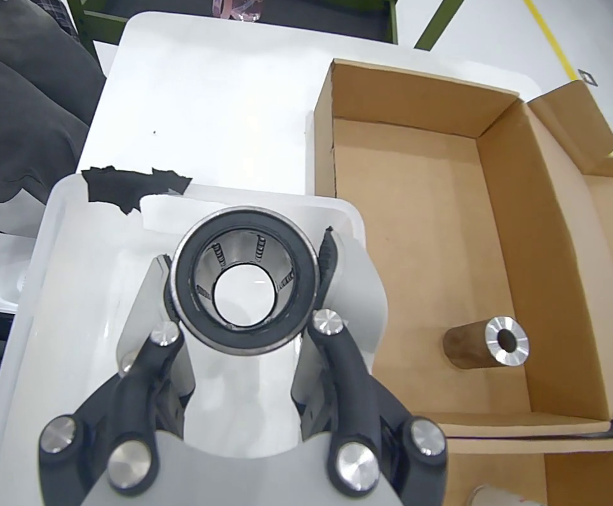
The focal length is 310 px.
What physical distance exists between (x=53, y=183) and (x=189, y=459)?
1.655 feet

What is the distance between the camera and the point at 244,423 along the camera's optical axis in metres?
0.231

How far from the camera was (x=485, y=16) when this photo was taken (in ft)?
5.855

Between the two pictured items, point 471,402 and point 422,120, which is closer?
point 471,402

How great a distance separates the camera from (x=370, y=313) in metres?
0.103

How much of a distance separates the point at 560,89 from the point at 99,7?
0.807 meters

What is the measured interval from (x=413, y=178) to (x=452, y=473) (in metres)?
0.279

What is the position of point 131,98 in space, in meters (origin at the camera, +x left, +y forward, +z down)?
(0.195, 0.309, -0.174)

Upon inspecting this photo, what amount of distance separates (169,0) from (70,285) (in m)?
0.744

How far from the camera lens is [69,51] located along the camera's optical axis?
1.332ft

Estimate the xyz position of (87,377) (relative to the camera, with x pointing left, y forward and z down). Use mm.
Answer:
(171, 210, 98)

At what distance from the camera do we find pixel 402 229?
326 millimetres

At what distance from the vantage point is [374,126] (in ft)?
1.200

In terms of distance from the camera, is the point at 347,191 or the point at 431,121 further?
the point at 431,121

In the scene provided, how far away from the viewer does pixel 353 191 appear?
32.8cm

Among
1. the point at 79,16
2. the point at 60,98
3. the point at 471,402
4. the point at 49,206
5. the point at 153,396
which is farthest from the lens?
the point at 79,16

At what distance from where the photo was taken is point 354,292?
10.3 cm

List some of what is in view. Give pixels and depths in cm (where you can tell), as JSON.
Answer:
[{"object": "box", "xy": [420, 200], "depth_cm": 34.3}, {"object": "tray", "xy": [52, 219], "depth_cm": 15.5}, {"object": "metal sleeve", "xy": [267, 250]}]
